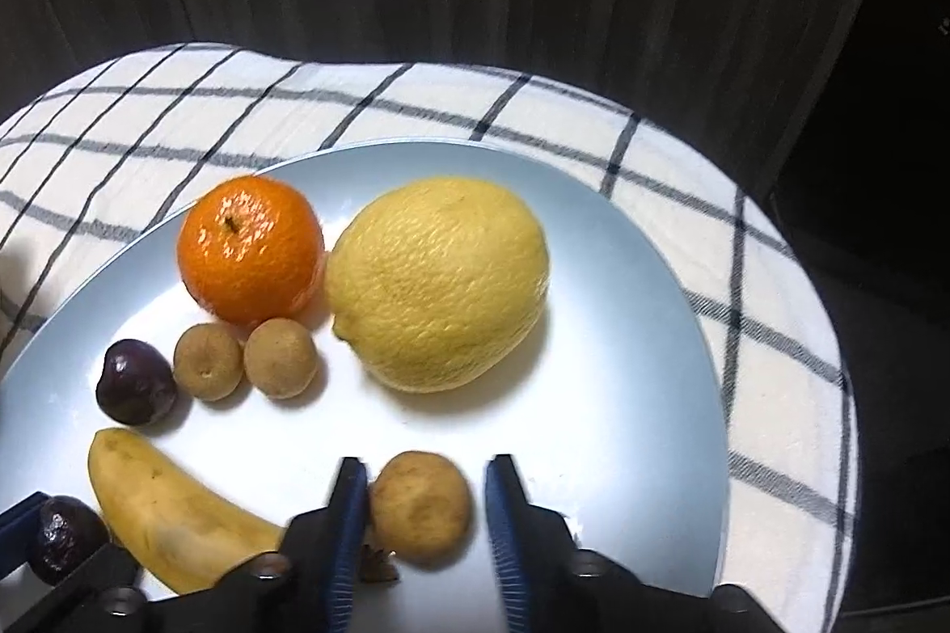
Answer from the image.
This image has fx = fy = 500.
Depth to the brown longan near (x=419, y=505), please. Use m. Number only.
0.110
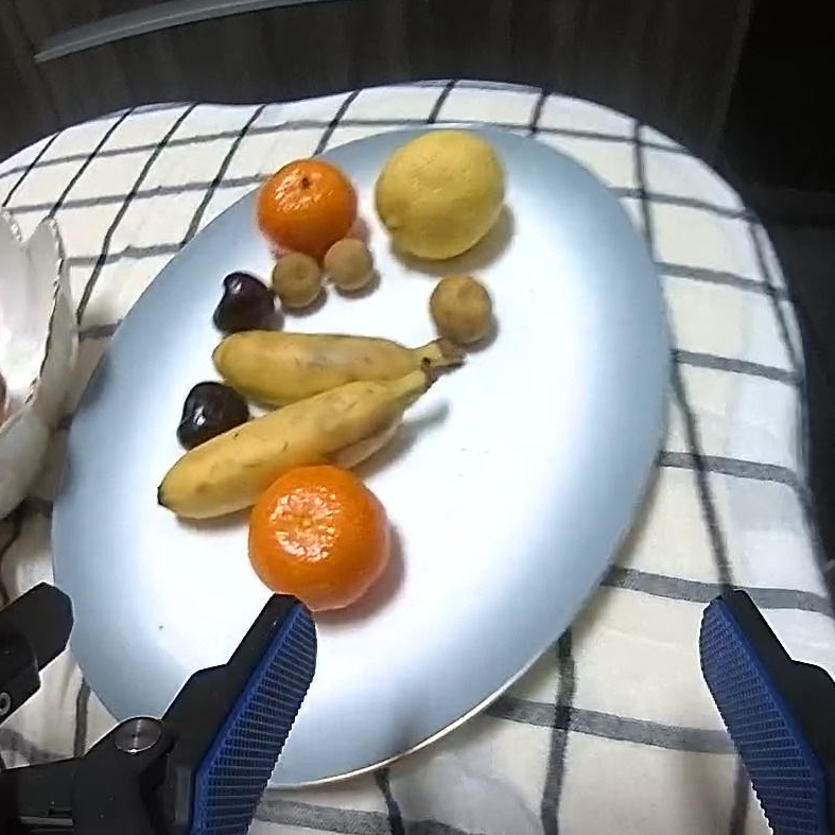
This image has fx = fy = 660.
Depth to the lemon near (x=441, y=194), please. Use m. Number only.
0.256
